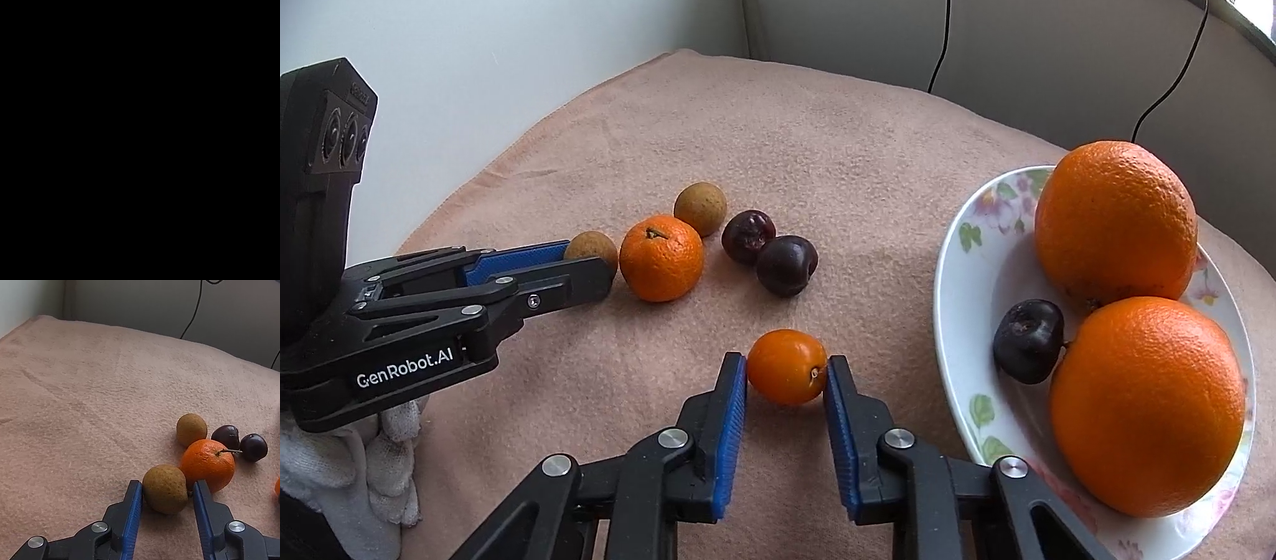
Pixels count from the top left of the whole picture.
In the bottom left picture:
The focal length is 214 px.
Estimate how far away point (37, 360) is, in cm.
18.7
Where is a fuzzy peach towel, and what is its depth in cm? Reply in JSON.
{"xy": [50, 416], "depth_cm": 14.8}
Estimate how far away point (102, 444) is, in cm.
14.5
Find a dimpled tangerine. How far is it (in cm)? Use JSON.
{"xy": [207, 464], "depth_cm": 13.0}
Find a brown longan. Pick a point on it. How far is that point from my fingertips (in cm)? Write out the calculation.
Where the fingertips would meet: pixel (167, 486), depth ≈ 13.1 cm
Brown longan: pixel (165, 488), depth ≈ 11.4 cm
Forward = object depth − fingertip depth = 11.4 − 13.1 = -1.7 cm
Right of the fingertips ≈ -0.1 cm
Down from the fingertips ≈ -0.3 cm
Straight-line distance = √(forward² + right² + down²) = √((-1.7)² + (-0.1)² + (-0.3)²) = 1.7 cm
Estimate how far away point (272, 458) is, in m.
0.18
